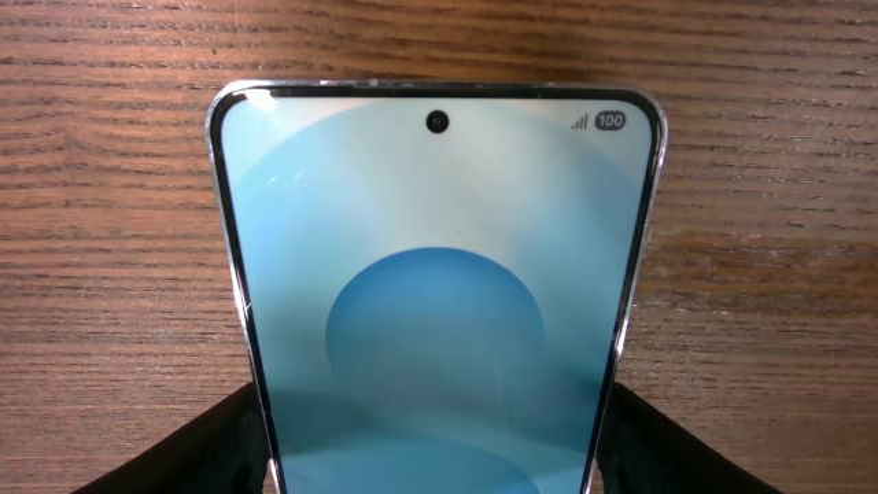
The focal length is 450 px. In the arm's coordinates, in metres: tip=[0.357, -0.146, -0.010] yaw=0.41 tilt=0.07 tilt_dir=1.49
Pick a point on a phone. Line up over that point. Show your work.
Phone: at (434, 205)
Where the gripper would land: (435, 405)
Offset right in the picture ≈ -0.001 m
Offset up in the picture ≈ 0.047 m
Picture right, in the arm's axes = (cos(yaw), sin(yaw)) = (cos(0.41), sin(0.41)) = (0.917, 0.399)
Picture up, in the arm's axes = (-sin(yaw), cos(yaw)) = (-0.399, 0.917)
Move = offset right × picture right + offset up × picture up = -0.001 × (0.917, 0.399) + 0.047 × (-0.399, 0.917) = (-0.020, 0.043) m
Target = tip + move = (0.357, -0.146) + (-0.020, 0.043) = (0.337, -0.103) m
Distance to move = √((-0.020)² + 0.043²) = 0.047 m
Lined up already (within 0.02 m)? 0.047 ≥ 0.02, so no
